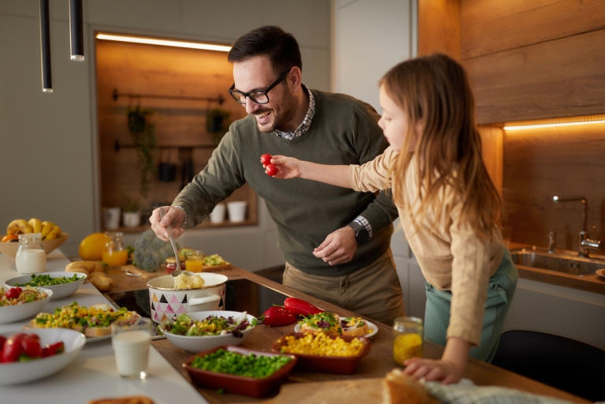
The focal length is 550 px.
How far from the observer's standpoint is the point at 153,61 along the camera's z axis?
15.0ft

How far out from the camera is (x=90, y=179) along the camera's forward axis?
3.92 metres

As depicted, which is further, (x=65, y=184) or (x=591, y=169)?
(x=65, y=184)

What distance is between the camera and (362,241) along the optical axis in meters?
1.95

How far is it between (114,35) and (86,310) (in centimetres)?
311

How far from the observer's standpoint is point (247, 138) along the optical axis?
2240 mm

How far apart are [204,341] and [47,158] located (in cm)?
302

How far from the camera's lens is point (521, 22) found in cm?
326

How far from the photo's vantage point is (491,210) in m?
1.12

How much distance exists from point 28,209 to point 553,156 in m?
3.46

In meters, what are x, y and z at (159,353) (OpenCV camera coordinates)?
(-0.33, 0.35, 1.26)

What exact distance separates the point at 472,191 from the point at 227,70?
409 centimetres

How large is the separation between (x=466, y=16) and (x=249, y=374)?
10.7 ft

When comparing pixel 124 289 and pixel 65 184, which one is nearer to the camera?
pixel 124 289

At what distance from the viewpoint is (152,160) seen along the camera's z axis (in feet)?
15.1

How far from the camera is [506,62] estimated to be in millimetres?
3332

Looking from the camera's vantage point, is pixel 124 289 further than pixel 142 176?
No

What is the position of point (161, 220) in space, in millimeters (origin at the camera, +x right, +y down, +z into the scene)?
(-470, 62, 1824)

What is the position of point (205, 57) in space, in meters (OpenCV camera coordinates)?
(-0.84, -1.26, 4.80)

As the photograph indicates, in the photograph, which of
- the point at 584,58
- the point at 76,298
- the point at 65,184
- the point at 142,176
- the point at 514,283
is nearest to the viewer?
the point at 514,283

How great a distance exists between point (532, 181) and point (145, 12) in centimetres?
296

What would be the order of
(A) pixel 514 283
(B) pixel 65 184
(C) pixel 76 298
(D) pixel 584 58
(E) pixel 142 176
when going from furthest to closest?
(E) pixel 142 176
(B) pixel 65 184
(D) pixel 584 58
(C) pixel 76 298
(A) pixel 514 283

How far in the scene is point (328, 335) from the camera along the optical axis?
1267 millimetres
